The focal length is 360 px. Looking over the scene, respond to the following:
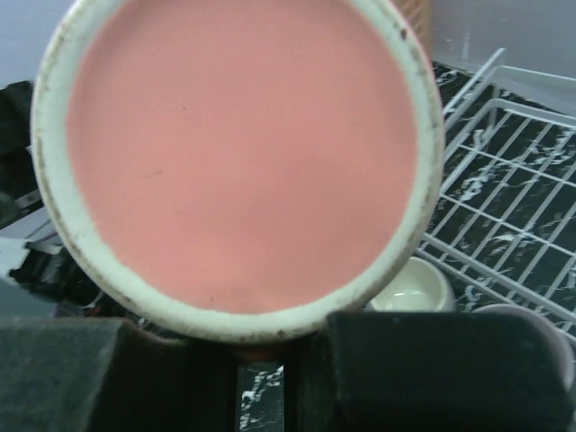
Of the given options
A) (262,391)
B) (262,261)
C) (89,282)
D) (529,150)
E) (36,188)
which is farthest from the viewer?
(89,282)

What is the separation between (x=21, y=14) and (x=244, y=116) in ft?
2.51

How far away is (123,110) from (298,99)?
0.108ft

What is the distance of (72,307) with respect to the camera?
24.05 inches

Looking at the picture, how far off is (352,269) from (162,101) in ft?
0.15

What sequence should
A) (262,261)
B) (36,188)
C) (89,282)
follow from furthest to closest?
(89,282) > (36,188) > (262,261)

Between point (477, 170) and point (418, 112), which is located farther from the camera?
point (477, 170)

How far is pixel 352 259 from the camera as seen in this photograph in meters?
0.07

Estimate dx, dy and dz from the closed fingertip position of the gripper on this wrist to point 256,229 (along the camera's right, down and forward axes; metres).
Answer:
(0.002, -0.015, -0.085)

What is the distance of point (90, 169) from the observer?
6.4 cm

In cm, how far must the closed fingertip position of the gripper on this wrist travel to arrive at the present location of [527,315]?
29.4

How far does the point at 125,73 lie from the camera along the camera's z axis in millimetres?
66

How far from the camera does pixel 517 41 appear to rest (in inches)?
20.68

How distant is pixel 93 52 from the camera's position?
2.54 inches

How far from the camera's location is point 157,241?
0.06 metres

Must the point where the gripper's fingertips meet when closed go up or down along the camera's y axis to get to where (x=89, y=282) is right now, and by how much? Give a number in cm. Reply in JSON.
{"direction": "down", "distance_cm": 9.4}

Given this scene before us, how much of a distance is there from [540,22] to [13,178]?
65.6 centimetres

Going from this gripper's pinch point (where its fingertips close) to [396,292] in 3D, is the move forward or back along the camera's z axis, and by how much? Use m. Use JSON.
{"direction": "forward", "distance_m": 0.256}

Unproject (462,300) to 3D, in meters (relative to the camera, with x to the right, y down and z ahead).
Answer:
(0.210, 0.098, 0.426)

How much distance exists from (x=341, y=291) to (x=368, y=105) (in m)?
0.04

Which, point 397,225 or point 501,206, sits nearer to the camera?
point 397,225

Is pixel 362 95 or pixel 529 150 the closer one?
pixel 362 95

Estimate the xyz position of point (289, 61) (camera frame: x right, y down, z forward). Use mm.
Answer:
(0, -30, 68)

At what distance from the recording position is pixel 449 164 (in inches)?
20.87

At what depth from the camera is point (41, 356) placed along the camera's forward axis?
1.21 inches

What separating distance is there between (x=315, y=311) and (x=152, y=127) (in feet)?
0.15

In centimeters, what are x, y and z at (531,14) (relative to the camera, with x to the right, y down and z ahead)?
(33.6, -28.3, 48.5)
